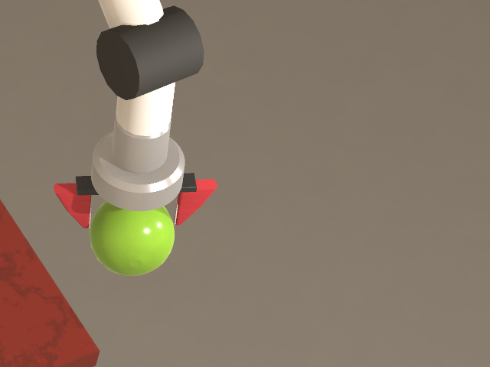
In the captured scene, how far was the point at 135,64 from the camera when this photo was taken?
151.9 centimetres

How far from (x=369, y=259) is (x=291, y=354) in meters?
0.244

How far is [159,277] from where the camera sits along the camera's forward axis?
306.9 cm

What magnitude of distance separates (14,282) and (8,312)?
0.127 feet

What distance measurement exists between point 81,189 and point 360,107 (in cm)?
178.8

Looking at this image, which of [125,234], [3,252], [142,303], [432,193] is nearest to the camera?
[125,234]

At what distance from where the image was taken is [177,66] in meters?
1.542

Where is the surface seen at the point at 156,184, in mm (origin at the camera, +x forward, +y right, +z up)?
(1620, -72, -1)

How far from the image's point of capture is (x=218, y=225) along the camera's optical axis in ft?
10.372

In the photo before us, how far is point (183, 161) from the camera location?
1645mm

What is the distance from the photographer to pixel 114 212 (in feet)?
5.488

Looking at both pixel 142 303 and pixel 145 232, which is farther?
pixel 142 303

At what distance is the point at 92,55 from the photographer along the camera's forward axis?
334.3cm

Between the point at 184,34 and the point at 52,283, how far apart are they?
1.873 ft

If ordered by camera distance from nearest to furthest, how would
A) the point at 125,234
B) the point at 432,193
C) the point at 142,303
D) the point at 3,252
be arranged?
the point at 125,234 → the point at 3,252 → the point at 142,303 → the point at 432,193

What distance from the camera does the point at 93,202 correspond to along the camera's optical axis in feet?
10.294

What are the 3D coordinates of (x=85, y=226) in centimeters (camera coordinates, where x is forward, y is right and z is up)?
(168.9, -13.5, -3.7)

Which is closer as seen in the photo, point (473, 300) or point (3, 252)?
point (3, 252)

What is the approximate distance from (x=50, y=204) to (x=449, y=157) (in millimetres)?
701

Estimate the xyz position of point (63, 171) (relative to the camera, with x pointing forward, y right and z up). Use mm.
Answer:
(3165, -288, 19)

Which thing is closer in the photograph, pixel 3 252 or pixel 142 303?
pixel 3 252

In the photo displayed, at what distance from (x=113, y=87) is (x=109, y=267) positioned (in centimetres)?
19.5

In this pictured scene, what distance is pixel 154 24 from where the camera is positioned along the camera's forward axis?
1.539 m
